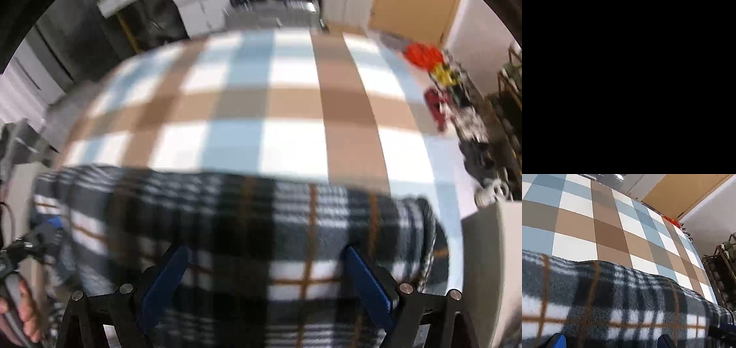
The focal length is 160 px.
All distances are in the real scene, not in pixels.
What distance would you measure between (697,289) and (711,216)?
6.305ft

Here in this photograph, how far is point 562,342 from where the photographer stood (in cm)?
8.3

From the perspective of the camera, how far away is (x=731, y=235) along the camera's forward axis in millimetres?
1377

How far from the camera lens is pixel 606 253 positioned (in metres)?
0.23

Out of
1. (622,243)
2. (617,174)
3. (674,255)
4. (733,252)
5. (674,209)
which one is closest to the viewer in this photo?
(622,243)

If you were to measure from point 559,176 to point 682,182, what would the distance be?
1866 millimetres

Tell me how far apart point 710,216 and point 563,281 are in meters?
2.24

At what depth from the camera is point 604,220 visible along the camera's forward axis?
0.923 feet

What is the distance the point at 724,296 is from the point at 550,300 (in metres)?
1.55

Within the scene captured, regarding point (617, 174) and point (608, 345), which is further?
point (617, 174)

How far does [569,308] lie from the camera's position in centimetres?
9.3

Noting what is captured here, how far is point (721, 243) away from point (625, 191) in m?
1.27

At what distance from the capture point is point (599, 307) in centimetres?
10.4

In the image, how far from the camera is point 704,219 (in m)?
1.96

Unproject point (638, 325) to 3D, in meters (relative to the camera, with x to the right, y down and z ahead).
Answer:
(0.008, 0.049, 0.115)

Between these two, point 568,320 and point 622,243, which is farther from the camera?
point 622,243

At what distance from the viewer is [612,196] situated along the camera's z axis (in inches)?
14.91

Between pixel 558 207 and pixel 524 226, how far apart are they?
0.253 feet

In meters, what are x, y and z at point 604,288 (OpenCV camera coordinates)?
(-0.018, 0.019, 0.110)

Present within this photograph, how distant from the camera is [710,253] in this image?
1.78 m

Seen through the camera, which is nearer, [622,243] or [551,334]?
[551,334]

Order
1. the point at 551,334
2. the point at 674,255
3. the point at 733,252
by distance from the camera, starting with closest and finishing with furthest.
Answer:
the point at 551,334
the point at 674,255
the point at 733,252

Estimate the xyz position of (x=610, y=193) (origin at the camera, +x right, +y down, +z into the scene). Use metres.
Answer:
(-0.042, -0.177, 0.382)
